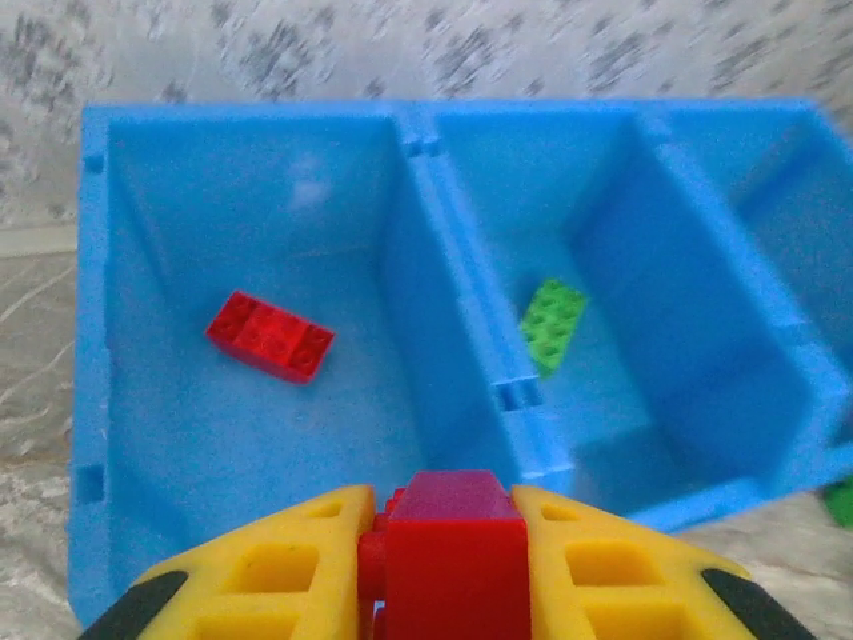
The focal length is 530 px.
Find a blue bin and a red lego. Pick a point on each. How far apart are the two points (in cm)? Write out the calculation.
Blue bin: at (407, 226), depth: about 26.9 cm
Red lego: at (256, 332), depth: about 28.9 cm
Gap in the image plane: about 10.1 cm
Depth gap = 28.9 - 26.9 = 2.0 cm
Straight-line distance = sqrt(gap in the image plane^2 + depth gap^2) = sqrt(10.1^2 + 2.0^2) = 10.3 cm
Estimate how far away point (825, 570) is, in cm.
31.4
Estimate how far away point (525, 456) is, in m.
0.191
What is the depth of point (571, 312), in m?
0.342
